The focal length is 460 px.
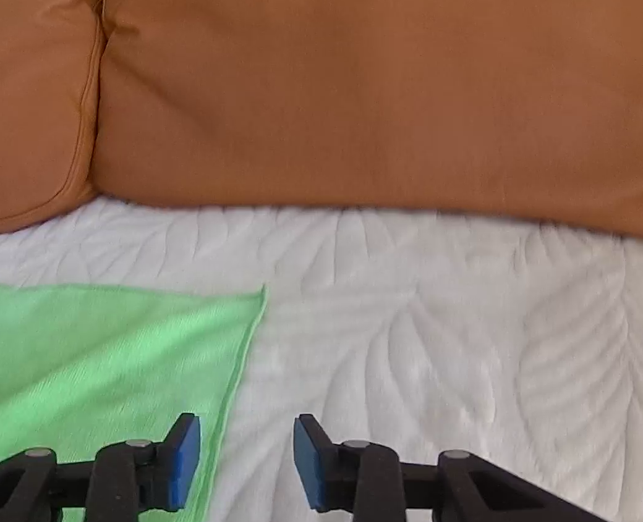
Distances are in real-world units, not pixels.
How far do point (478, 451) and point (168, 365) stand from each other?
0.17 metres

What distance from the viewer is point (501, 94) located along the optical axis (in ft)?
1.26

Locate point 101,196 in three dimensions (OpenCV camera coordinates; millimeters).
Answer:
(-224, -72, 438)

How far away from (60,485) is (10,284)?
0.31m

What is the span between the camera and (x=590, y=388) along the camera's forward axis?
0.794 feet

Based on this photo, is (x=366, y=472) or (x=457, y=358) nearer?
(x=366, y=472)

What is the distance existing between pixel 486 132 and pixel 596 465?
28.7 cm

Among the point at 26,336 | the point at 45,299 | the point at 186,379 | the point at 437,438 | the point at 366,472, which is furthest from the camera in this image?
the point at 45,299

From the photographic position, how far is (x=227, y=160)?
0.40 meters

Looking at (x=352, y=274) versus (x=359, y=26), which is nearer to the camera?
(x=352, y=274)

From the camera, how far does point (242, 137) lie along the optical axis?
39.4 centimetres

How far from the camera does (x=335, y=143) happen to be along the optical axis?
15.24 inches

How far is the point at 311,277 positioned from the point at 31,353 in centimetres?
19.3

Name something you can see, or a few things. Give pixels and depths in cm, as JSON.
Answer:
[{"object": "white quilted bed cover", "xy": [471, 334], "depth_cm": 27.6}, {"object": "green towel", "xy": [57, 383], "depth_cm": 20.9}]

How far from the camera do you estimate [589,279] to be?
13.43 inches

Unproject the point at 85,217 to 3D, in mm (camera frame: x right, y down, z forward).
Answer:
(-220, -46, 395)

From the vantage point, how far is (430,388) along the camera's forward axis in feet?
0.77

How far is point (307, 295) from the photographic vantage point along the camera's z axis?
303 millimetres
